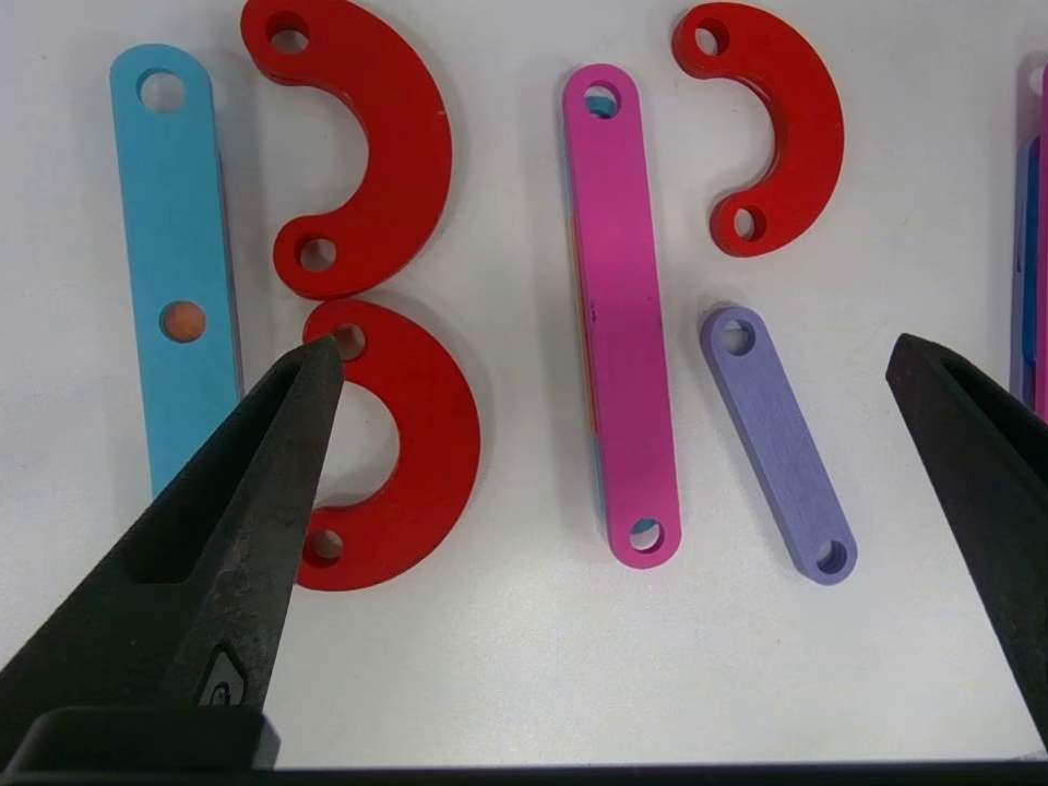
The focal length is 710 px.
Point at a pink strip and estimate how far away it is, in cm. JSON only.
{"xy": [623, 334], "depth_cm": 18.7}
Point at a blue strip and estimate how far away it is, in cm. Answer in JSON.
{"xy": [167, 151], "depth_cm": 15.5}
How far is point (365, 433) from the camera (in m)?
0.180
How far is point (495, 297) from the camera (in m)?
0.186
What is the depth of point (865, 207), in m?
0.211
